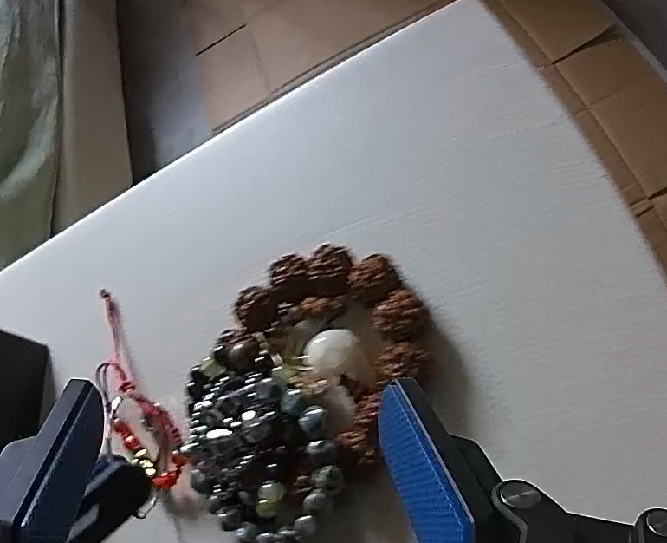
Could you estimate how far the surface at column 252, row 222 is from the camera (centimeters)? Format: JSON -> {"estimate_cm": 23.9}
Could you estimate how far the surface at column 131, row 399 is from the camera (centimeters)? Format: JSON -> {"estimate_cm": 23.1}
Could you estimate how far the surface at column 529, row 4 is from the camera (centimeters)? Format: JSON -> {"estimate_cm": 74.6}
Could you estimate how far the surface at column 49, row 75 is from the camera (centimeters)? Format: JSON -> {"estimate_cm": 68.9}
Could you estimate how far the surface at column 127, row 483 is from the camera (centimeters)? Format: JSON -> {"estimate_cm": 16.5}
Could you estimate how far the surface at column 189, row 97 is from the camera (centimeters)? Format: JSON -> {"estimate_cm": 98.8}
